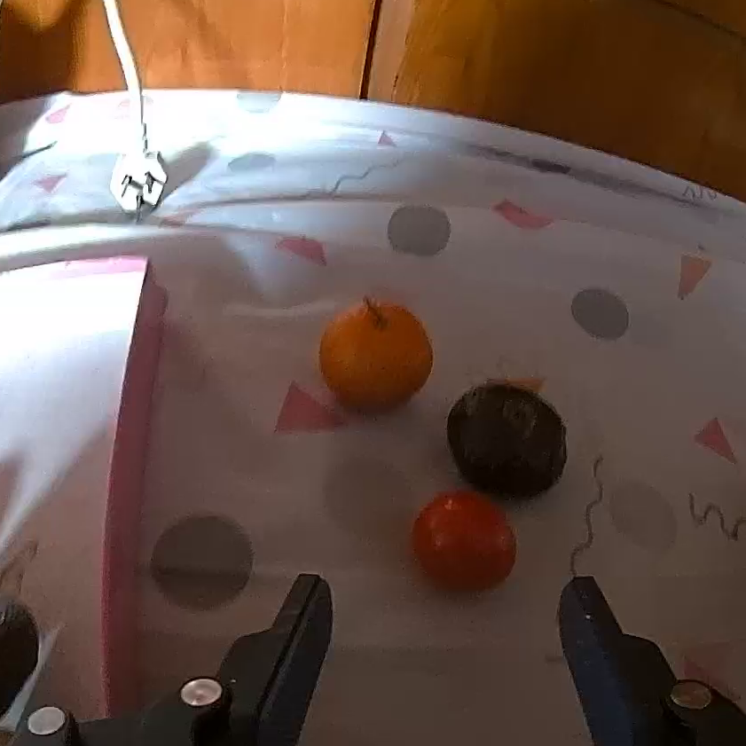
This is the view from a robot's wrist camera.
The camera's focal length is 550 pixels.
is the red tomato near (464, 539) over 10 mm wide
Reply YES or NO. -> YES
Roughly how far is the pink-rimmed tray near (136, 437) from the red tomato near (464, 539) in the actual scene? -> 104 mm
Tell which is farther away: the red tomato near (464, 539) or the dark wrinkled fruit near (506, 439). -> the dark wrinkled fruit
